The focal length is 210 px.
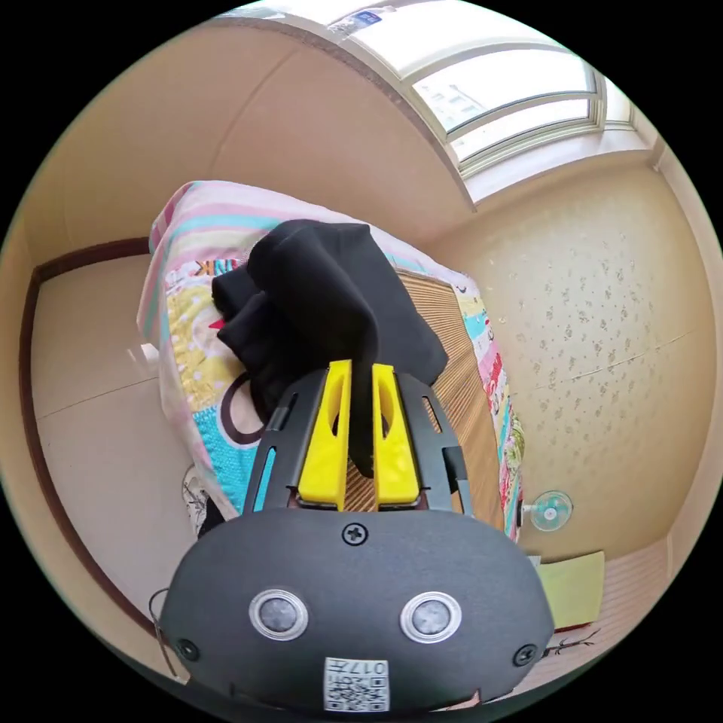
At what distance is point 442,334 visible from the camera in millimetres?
784
